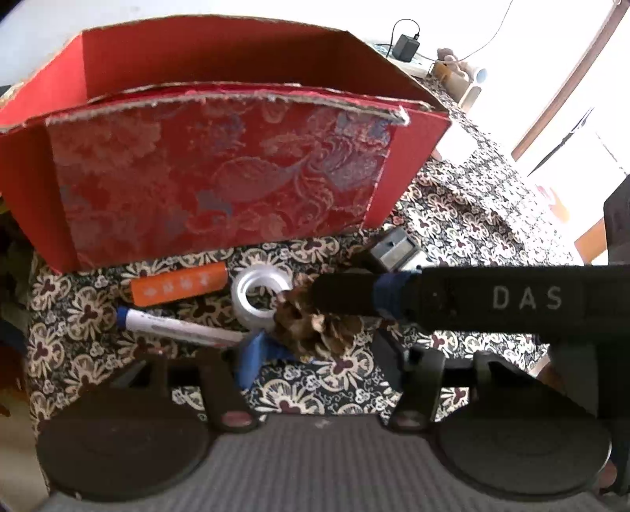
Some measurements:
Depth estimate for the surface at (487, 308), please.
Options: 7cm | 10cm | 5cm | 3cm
7cm

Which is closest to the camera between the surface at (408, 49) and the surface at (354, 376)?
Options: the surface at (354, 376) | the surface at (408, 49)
the surface at (354, 376)

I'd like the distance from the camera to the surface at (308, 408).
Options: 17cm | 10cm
17cm

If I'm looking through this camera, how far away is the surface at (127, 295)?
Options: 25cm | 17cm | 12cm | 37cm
17cm

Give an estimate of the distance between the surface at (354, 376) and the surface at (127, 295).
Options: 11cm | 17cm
17cm

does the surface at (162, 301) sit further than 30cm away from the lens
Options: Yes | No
No

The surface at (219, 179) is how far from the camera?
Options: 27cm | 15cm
15cm

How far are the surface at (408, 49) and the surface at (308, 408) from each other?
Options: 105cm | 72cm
72cm

